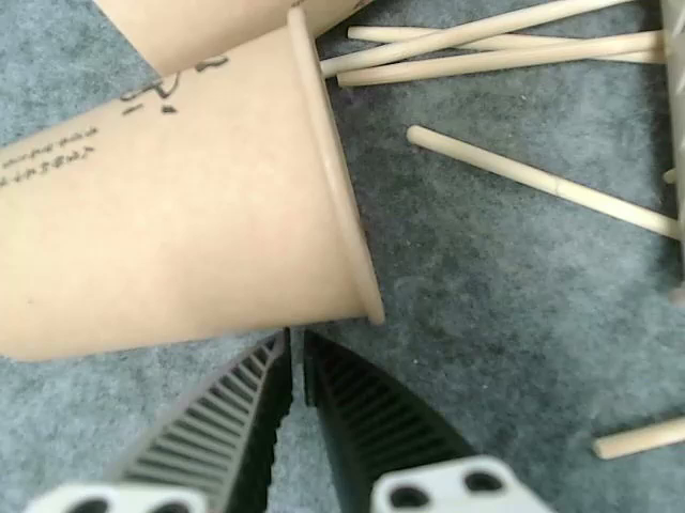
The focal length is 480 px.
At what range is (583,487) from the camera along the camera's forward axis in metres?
0.13

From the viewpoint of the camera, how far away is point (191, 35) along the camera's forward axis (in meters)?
0.11

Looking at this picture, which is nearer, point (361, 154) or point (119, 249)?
point (119, 249)

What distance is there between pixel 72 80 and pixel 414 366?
141mm

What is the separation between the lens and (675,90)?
139 millimetres

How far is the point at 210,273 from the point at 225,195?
15mm

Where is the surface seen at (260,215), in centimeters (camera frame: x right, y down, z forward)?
(-1.4, -0.7, 8.5)

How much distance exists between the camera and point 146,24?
0.354 feet

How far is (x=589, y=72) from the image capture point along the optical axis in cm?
15.4

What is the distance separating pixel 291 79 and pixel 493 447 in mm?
110

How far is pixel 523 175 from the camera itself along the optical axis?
0.475 feet

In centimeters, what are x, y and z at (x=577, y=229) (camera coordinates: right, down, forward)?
(7.1, -0.8, 14.5)

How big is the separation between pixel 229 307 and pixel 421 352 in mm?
66

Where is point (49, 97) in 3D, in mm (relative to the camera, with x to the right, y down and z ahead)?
(-94, -52, 156)

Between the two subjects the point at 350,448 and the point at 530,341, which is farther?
the point at 530,341

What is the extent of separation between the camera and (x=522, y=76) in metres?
0.15

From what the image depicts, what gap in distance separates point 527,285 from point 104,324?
0.367 feet

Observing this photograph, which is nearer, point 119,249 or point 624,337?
point 119,249

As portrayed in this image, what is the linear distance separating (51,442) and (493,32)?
0.18 m

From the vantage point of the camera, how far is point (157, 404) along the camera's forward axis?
137mm

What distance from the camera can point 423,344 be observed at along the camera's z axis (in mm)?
140
